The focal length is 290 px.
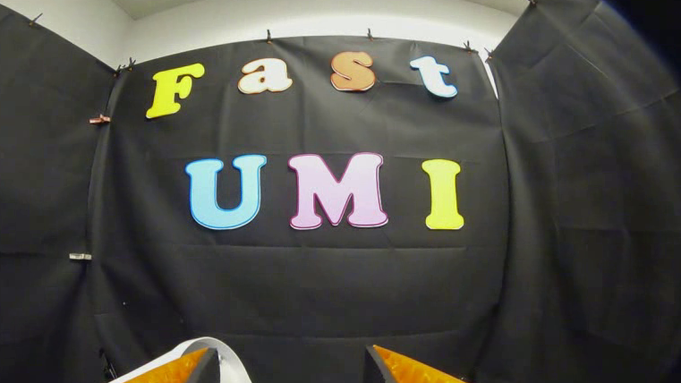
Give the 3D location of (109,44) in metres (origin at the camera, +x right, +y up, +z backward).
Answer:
(-1.497, 1.306, -1.319)

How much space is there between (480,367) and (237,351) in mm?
968

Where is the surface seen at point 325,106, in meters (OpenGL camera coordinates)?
(-0.054, 0.419, -1.217)

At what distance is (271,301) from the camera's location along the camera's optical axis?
2.856 ft

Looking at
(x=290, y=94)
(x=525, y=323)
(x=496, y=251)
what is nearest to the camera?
(x=525, y=323)

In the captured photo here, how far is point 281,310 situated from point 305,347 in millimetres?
173

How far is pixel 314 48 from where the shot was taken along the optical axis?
140.0 centimetres

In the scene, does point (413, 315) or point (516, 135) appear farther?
point (516, 135)

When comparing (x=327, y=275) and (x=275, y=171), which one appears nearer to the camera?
(x=327, y=275)

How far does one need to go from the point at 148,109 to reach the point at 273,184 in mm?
845

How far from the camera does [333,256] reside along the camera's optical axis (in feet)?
3.083

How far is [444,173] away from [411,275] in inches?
18.40

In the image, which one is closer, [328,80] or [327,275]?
[327,275]

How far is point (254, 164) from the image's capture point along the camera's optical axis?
106.8 cm

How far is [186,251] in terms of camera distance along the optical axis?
2.925 ft

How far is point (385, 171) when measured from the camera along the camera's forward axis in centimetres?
108.9

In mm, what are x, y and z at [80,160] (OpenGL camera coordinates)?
(-1099, 216, -899)

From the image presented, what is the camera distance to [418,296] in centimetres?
92.2

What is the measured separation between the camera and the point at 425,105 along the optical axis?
124.0 cm

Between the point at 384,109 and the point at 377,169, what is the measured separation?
34.5 cm

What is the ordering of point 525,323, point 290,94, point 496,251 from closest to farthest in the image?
point 525,323
point 496,251
point 290,94

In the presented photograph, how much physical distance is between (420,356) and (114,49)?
8.754ft

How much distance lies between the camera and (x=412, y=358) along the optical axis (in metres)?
0.861
